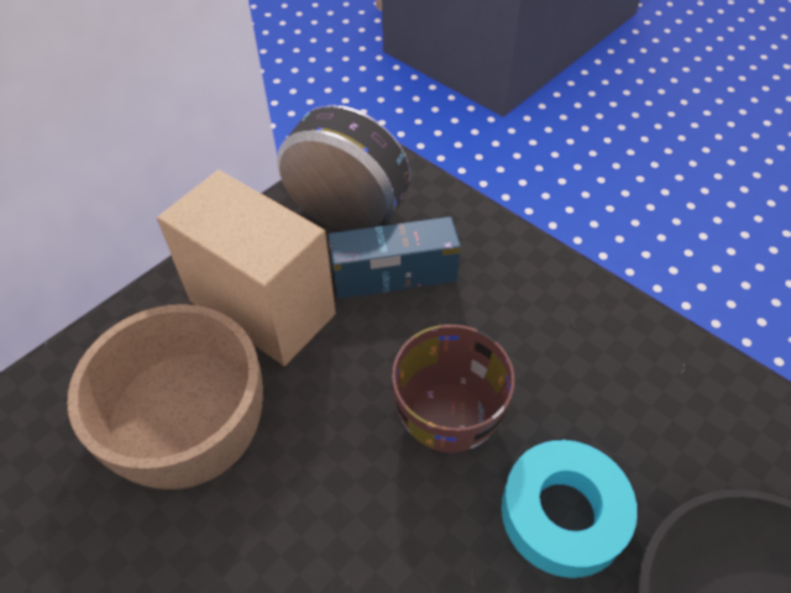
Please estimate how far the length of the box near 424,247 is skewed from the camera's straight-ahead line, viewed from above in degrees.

80

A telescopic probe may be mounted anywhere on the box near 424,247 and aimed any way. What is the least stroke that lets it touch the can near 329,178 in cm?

1.1

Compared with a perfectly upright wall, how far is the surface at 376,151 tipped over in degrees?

50

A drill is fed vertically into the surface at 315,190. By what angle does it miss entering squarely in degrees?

90

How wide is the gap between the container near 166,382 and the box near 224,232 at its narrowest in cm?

1.1

